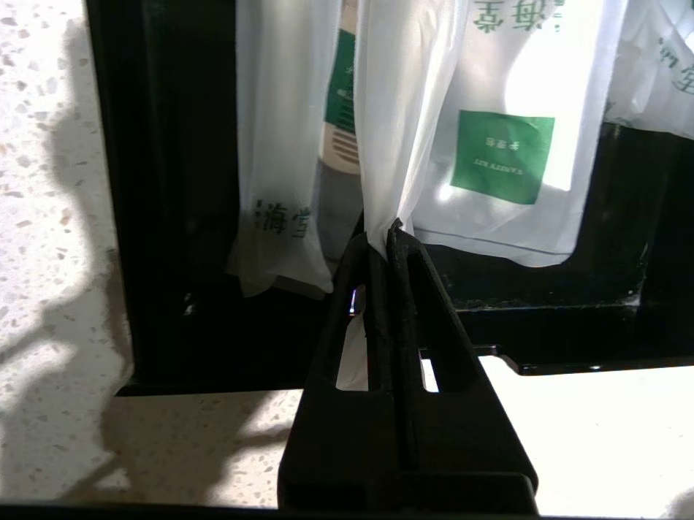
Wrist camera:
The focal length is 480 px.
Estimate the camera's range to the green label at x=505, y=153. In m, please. Depth: 0.157m.
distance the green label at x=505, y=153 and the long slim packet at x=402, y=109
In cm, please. approx 4.5cm
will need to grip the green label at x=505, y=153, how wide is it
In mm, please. About 29mm, judging by the image.
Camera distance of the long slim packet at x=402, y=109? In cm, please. It's roughly 13.3cm from the lens.
